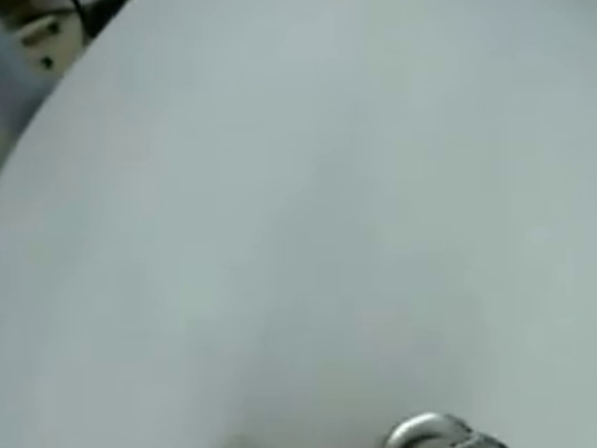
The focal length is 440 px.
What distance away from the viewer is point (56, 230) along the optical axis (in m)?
0.188

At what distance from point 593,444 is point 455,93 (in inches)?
6.67

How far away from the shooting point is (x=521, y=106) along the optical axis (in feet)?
0.640

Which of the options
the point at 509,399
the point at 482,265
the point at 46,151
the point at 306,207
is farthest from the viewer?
the point at 46,151

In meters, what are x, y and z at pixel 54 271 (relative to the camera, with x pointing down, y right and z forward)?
(0.014, -0.112, 0.177)

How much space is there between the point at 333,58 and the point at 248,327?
0.145 m

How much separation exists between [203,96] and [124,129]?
4.3cm

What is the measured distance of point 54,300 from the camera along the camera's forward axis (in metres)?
0.170

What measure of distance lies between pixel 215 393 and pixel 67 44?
0.844m

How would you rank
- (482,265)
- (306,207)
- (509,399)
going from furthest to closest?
(306,207) → (482,265) → (509,399)

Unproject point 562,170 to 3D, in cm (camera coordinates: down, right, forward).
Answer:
(-3.1, 11.7, 17.4)

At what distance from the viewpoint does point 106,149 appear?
0.208 m

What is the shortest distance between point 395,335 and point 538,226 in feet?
0.252

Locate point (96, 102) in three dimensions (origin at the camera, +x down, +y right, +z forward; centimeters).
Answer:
(-7.6, -11.9, 23.1)

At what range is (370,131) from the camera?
192 mm

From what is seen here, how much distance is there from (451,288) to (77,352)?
0.149 m

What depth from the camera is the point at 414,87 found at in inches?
8.05

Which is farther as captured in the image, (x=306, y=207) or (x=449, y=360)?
(x=306, y=207)

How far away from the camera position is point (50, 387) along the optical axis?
0.496ft

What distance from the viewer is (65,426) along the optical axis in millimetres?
142

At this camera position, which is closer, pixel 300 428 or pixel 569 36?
pixel 300 428

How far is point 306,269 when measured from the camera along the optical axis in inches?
6.33

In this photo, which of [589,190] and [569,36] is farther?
[569,36]
